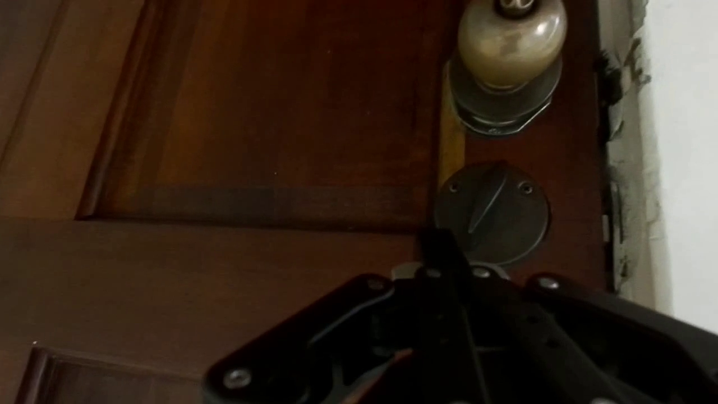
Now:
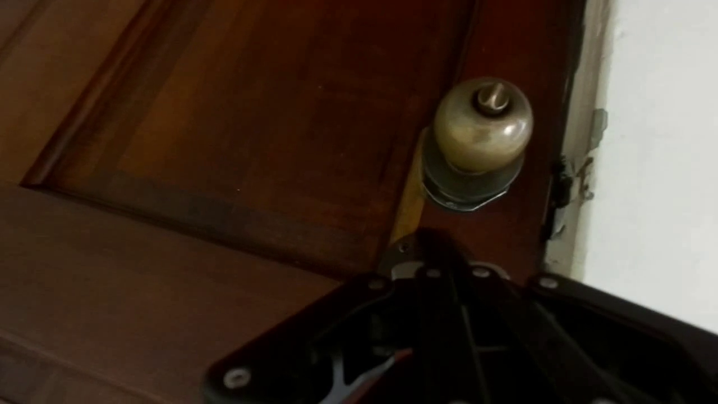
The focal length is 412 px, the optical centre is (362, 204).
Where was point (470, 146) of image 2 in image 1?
[502, 57]
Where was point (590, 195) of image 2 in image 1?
[646, 78]
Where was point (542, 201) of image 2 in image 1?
[591, 102]
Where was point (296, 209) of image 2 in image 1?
[336, 177]
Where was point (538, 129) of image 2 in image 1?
[569, 29]
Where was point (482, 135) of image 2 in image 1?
[513, 42]
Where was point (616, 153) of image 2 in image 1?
[666, 25]
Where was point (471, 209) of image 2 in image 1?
[516, 129]
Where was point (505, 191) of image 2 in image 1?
[548, 101]
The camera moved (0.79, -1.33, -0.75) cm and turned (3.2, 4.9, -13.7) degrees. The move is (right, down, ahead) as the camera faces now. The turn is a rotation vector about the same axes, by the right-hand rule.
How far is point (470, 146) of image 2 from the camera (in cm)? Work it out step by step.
In image 1: (502, 57)
Lens distortion: small
With the camera's turn undone = (502, 57) rotated by (-3.2, -4.9, 13.7) degrees = (489, 117)
Parallax in y = 117 - 146 = -29 px
Pixels from centre = 117 - 204 = -87 px
Depth = (focal length * move down - pixels from centre * move ahead) / parallax = (412 * (-1.33) - (-87) * (-0.75)) / (-29) = (-547.96 - 65.25) / (-29) = -613.21 / (-29) = 21.1 cm
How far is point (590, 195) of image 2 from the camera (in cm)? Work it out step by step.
In image 1: (646, 78)
Lens distortion: small
With the camera's turn undone = (646, 78) rotated by (-3.2, -4.9, 13.7) degrees = (612, 170)
Parallax in y = 170 - 195 = -25 px
Pixels from centre = 170 - 204 = -34 px
Depth = (focal length * move down - pixels from centre * move ahead) / parallax = (412 * (-1.33) - (-34) * (-0.75)) / (-25) = (-547.96 - 25.5) / (-25) = -573.46 / (-25) = 22.9 cm
